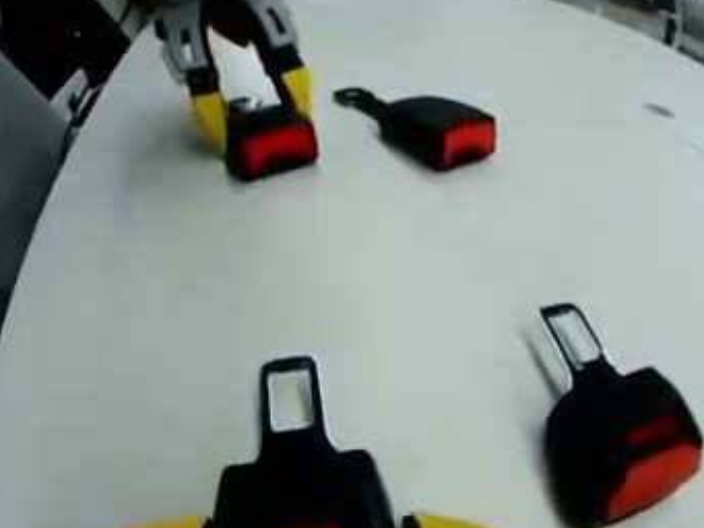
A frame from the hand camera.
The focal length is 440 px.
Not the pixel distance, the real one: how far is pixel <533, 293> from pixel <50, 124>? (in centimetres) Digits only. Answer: 45.8
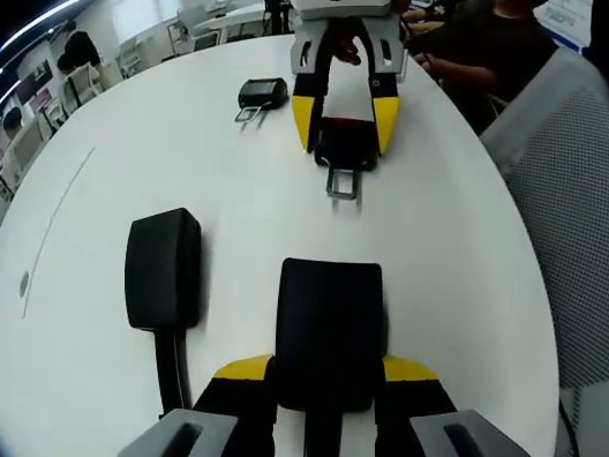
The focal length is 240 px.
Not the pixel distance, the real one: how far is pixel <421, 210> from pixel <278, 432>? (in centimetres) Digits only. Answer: 17.2
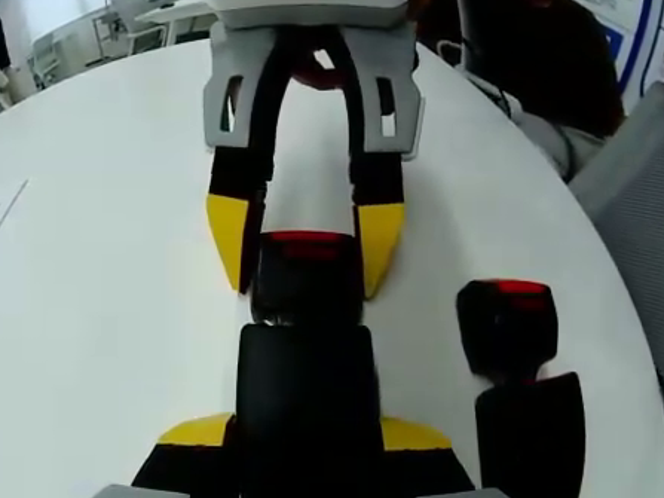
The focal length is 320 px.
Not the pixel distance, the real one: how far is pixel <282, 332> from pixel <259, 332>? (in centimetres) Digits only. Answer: 0.9
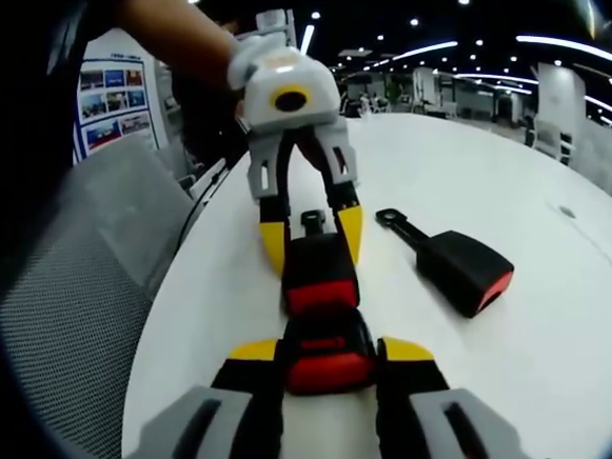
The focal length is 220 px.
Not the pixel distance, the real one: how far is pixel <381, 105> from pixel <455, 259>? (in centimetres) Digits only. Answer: 605.0
